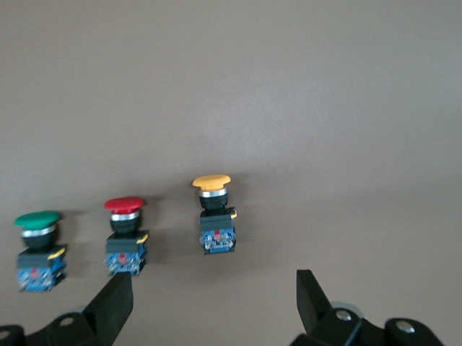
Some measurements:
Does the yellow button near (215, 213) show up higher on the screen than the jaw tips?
Yes.
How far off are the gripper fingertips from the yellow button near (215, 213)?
13.2 centimetres away.
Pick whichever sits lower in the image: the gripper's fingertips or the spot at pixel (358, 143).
The gripper's fingertips are lower in the image.
